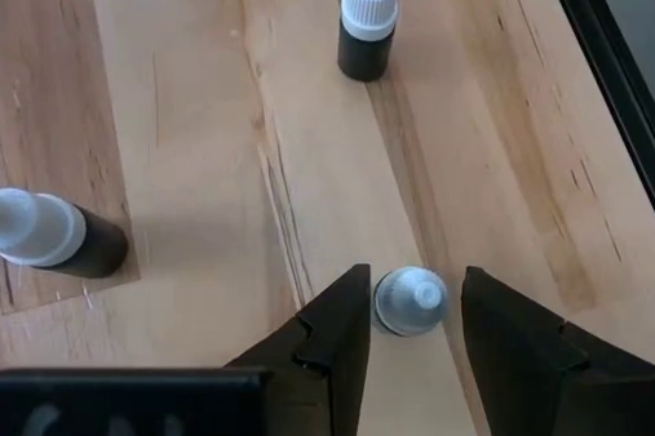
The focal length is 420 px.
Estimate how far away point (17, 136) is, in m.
0.139
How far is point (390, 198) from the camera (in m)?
0.151
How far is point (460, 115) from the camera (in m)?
0.164
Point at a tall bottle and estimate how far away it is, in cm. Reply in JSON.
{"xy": [30, 226], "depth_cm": 9.4}
